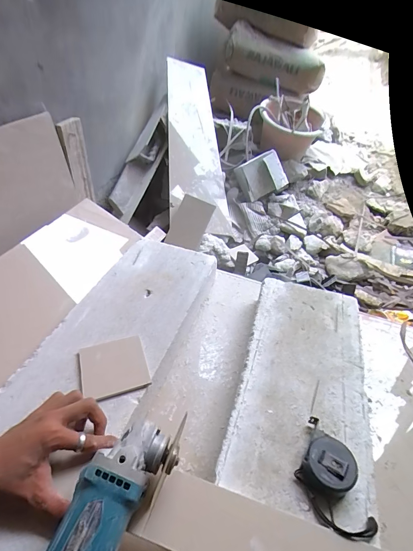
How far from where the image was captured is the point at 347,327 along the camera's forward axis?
1.951ft

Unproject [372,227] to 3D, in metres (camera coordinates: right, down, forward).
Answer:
(0.544, -0.155, 1.037)

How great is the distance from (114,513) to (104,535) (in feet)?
0.057

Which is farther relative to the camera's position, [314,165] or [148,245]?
[314,165]

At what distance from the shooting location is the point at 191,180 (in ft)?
3.151

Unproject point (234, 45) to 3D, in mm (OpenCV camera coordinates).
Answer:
(95, -782, 1076)

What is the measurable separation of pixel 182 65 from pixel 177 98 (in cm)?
9.5

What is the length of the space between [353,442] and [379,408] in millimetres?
151

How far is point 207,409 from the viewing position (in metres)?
0.538

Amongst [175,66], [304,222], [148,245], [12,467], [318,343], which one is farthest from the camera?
[304,222]

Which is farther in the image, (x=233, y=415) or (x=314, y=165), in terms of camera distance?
(x=314, y=165)

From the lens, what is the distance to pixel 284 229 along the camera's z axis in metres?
1.009

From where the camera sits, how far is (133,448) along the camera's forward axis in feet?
1.130

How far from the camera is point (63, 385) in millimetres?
480

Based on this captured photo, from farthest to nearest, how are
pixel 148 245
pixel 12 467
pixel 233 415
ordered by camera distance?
pixel 148 245
pixel 233 415
pixel 12 467

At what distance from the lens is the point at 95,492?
314 millimetres

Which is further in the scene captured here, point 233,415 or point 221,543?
point 233,415

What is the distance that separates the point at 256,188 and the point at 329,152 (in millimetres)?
421

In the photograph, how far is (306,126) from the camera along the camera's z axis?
106.9 centimetres

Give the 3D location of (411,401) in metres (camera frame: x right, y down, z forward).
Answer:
(0.366, 0.225, 0.566)

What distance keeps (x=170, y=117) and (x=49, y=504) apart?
0.936m

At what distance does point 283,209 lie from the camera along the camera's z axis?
1.036 meters

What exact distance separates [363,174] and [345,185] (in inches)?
3.95
